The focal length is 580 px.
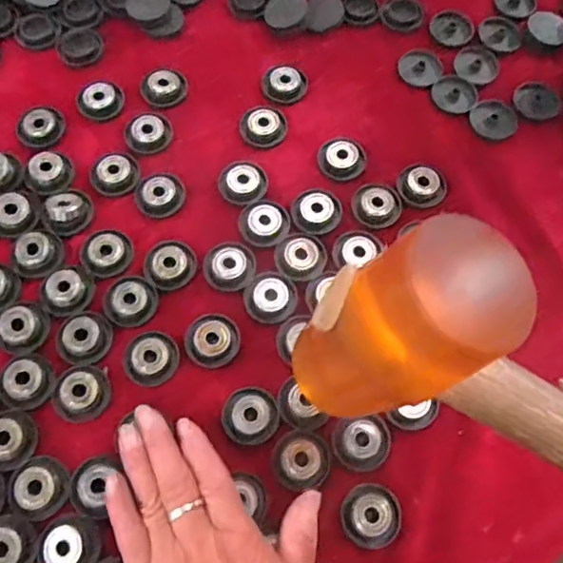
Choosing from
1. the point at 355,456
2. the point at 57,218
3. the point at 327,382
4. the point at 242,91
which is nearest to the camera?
the point at 327,382

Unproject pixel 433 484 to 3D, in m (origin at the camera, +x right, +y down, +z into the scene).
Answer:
(0.089, 0.119, 0.339)

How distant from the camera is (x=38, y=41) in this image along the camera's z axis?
437 mm

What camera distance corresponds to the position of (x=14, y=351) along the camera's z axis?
0.348 meters

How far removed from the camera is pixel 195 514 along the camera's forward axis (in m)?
0.300

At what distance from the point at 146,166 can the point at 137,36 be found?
112 millimetres

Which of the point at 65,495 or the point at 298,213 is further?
the point at 298,213

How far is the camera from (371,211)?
0.389m

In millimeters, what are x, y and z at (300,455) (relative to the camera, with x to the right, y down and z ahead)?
(11, 100, 332)

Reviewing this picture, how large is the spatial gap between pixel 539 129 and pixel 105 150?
1.028ft

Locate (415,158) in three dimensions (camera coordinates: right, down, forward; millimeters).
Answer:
(95, -87, 410)

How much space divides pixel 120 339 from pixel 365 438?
158 millimetres

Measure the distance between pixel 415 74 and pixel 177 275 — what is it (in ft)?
0.771

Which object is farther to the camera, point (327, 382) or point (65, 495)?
point (65, 495)

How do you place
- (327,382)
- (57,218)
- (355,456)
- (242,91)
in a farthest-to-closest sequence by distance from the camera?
(242,91) → (57,218) → (355,456) → (327,382)

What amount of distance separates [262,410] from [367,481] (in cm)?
7.4

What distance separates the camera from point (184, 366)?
350mm

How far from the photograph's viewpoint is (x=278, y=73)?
42.2 centimetres

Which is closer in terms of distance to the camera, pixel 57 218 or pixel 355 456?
pixel 355 456

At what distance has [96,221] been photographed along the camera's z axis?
38.7 cm

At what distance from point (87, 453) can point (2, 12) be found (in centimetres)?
33.8

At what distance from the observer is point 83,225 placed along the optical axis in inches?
15.08

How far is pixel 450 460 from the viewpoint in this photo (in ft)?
1.120
